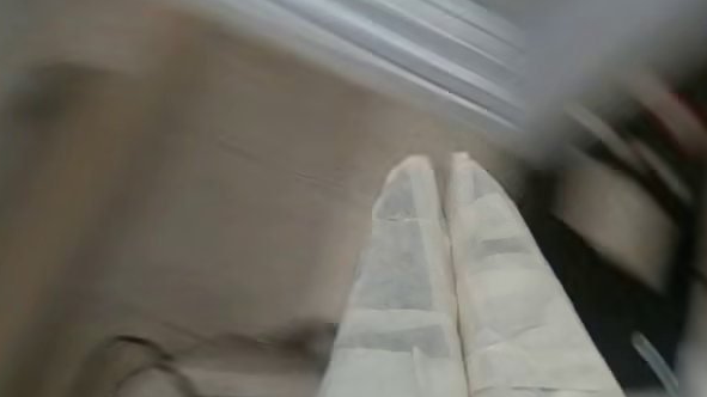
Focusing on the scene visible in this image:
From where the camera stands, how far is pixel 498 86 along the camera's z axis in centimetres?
42.4

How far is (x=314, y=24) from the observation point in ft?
1.359

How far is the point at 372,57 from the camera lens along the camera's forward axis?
1.388ft

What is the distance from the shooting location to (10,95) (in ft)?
1.328

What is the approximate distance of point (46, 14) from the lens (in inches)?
16.84

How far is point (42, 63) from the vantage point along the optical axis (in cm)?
41.8

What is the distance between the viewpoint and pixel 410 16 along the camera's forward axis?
1.345ft
